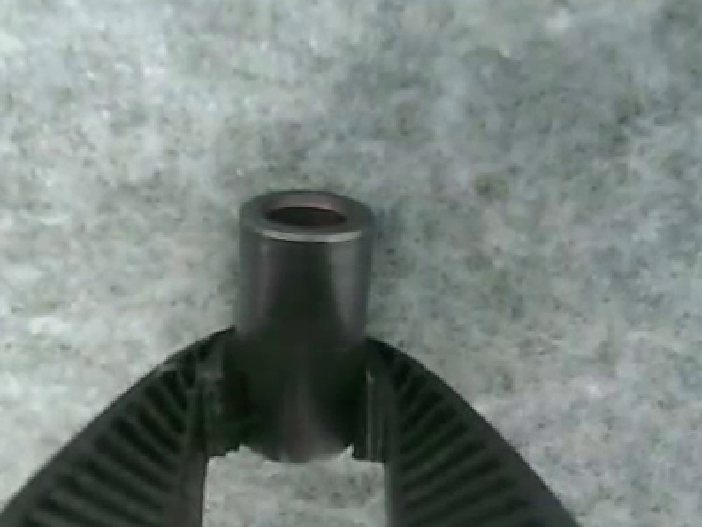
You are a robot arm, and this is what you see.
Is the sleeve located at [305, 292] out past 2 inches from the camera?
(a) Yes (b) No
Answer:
a
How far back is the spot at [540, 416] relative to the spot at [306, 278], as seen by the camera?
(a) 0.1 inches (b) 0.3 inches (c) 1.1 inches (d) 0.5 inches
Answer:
c
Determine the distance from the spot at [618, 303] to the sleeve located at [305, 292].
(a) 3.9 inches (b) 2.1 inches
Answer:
b
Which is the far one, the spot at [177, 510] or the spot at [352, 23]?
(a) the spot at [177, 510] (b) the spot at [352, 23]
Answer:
b
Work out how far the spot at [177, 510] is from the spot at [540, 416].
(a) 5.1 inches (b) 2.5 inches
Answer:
b
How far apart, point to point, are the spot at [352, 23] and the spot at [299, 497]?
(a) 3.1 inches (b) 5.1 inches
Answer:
a
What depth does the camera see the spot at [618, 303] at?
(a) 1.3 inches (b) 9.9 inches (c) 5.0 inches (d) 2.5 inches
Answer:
c
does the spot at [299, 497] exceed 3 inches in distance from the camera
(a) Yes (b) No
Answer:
a
